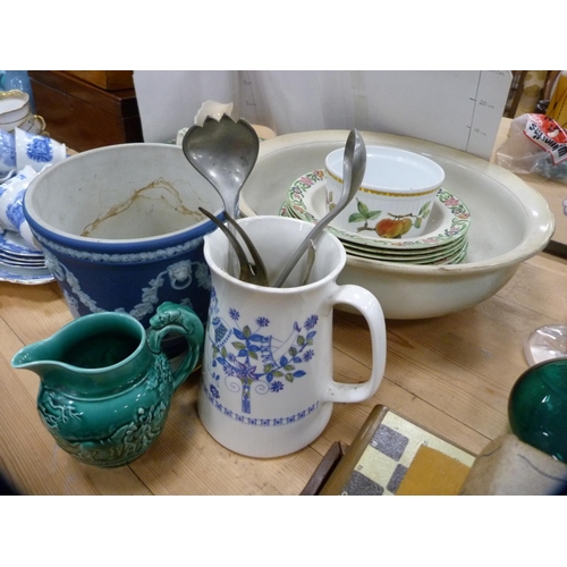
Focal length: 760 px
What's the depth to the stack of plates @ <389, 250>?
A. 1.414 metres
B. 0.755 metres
B
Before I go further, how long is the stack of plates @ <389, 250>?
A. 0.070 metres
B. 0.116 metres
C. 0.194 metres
C
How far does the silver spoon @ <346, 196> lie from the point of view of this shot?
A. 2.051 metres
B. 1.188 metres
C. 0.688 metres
C
